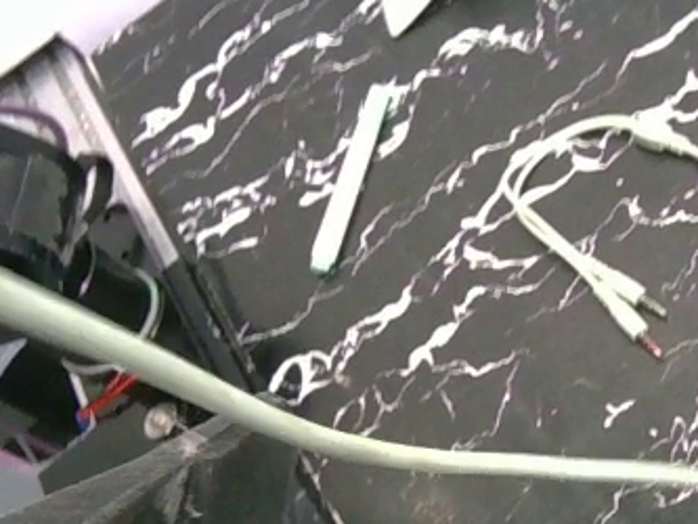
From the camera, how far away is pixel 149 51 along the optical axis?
711 mm

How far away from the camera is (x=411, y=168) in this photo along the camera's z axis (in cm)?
52.2

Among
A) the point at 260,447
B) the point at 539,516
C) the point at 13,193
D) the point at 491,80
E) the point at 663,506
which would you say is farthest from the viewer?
the point at 491,80

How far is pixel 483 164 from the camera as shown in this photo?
49.8 cm

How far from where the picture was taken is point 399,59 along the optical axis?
0.576m

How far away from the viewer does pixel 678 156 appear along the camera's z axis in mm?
436

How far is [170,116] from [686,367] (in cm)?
40.7

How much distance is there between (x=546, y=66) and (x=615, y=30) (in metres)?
0.044

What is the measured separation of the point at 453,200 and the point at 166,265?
0.188 meters

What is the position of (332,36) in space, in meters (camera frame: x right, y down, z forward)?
(-0.007, -0.147, 0.620)

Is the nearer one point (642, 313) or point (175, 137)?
point (642, 313)

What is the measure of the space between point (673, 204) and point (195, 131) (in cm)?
33.4

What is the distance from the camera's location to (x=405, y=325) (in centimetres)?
46.7

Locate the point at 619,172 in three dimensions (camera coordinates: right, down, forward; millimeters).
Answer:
(137, -46, 449)

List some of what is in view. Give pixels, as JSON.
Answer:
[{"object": "pale cable", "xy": [541, 470]}]

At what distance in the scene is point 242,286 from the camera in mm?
538

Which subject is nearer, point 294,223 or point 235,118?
point 294,223

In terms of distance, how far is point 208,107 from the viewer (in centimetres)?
64.1
